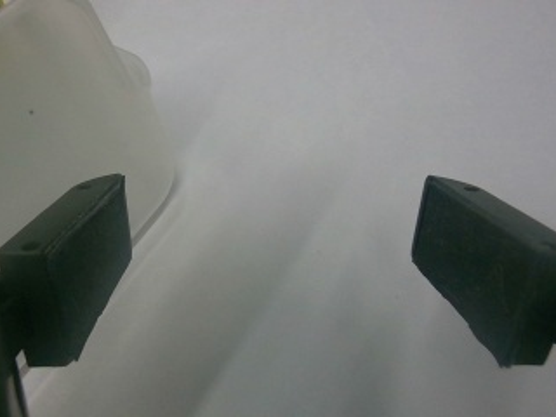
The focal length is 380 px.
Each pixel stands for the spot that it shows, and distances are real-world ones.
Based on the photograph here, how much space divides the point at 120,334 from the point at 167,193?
55 mm

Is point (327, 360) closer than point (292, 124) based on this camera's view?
Yes

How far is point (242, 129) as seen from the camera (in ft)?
0.559

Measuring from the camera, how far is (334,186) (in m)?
0.148

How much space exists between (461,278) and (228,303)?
0.235ft

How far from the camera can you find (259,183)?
6.01 inches

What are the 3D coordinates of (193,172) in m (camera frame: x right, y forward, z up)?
(-0.036, 0.159, 0.015)

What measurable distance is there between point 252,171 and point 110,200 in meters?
0.076

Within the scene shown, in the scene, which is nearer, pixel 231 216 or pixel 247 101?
pixel 231 216

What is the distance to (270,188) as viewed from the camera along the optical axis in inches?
5.93

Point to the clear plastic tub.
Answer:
[11,148]

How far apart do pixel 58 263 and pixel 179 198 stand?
0.277 ft

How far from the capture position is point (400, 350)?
114 millimetres

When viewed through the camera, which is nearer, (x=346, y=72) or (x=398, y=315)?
(x=398, y=315)

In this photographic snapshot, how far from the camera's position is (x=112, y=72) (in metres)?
0.096

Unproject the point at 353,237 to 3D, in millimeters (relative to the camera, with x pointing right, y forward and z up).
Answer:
(26, 135, -10)

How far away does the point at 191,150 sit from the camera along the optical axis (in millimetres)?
166

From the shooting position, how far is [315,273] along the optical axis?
0.129 m
